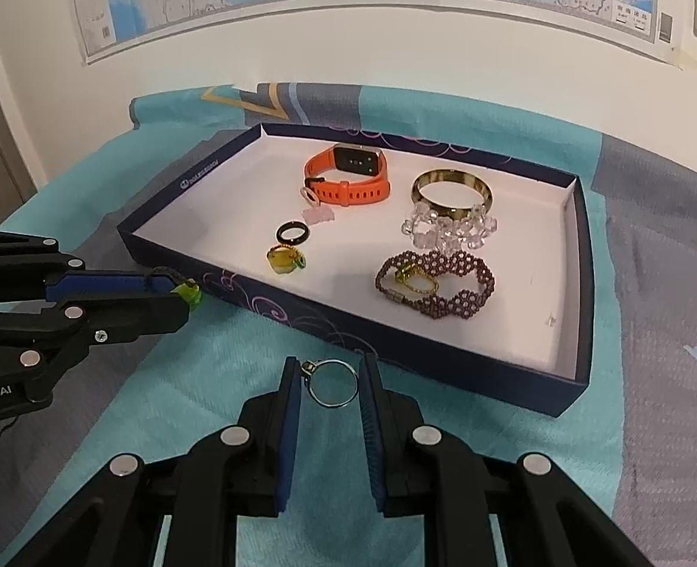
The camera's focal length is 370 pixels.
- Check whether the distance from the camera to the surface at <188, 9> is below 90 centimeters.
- yes
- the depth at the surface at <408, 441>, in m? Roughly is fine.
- 0.08 meters
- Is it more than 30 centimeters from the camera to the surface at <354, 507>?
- no
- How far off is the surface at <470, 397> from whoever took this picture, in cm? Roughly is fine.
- 16 centimeters
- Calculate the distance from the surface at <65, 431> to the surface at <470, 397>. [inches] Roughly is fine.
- 9 inches
